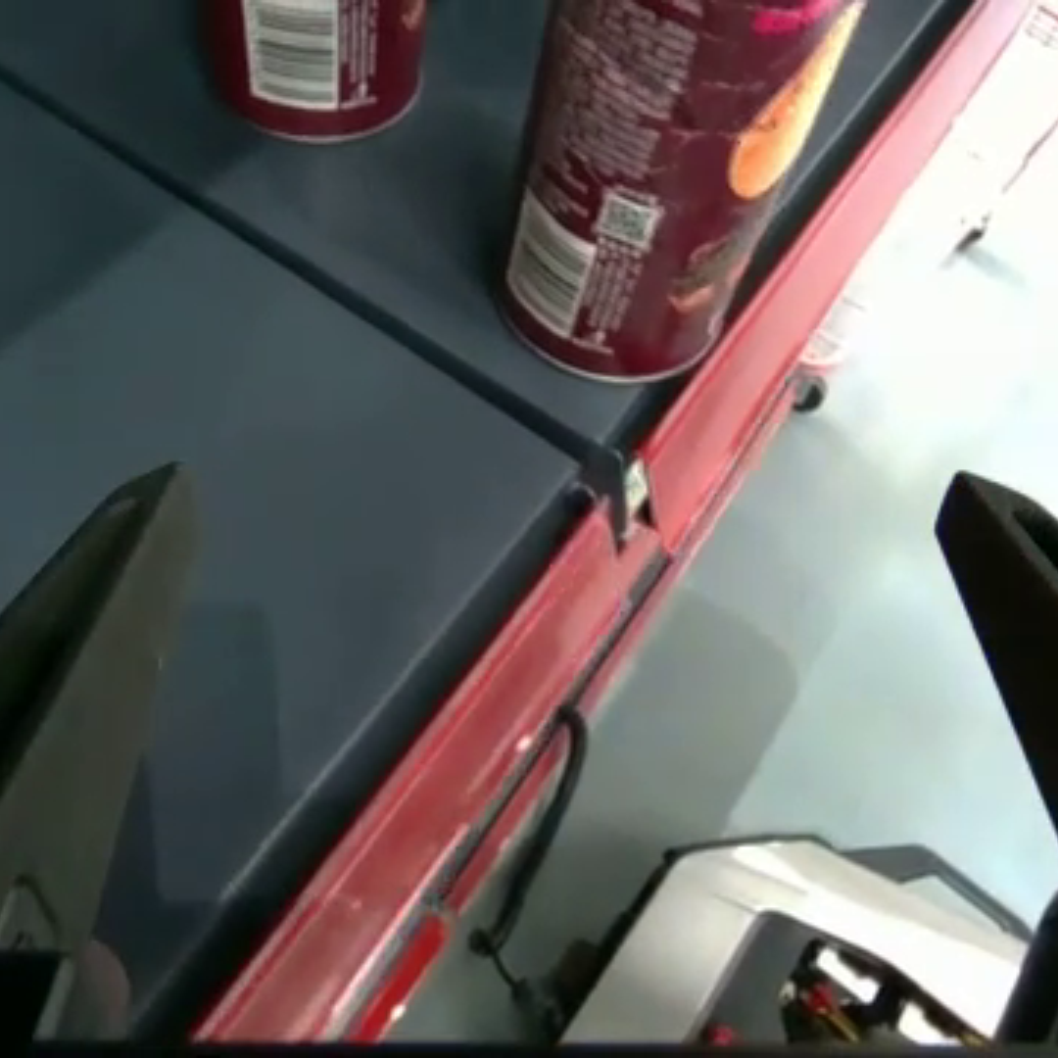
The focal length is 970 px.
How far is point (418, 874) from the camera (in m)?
0.233
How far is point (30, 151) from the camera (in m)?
0.279
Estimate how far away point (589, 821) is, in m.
1.140
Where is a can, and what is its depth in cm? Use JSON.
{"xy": [683, 83], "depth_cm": 18.5}
